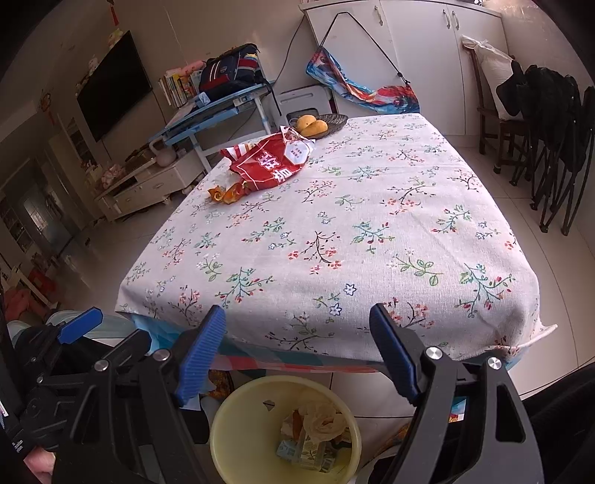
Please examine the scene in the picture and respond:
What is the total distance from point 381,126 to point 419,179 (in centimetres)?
24.4

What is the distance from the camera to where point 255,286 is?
194mm

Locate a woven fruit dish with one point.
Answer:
(334, 121)

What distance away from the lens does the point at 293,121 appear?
1.237 metres

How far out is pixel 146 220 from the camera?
169.7cm

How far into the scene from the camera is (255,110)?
54.02 inches

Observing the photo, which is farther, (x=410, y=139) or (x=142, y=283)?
(x=410, y=139)

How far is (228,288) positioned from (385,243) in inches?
5.74

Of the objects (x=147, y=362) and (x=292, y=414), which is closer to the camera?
(x=147, y=362)

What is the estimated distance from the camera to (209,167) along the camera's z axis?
1.603 meters

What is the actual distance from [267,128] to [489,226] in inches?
55.41

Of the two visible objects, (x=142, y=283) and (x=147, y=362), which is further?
(x=142, y=283)

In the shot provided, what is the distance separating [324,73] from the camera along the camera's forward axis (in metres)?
0.937

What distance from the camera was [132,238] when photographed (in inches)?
61.41

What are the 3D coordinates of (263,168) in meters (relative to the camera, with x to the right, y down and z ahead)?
(-0.051, -0.122, 0.325)

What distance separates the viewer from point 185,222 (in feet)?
1.121

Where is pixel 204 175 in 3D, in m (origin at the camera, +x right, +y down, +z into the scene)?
(-0.765, -0.610, 1.700)

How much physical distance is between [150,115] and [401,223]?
2.253 m
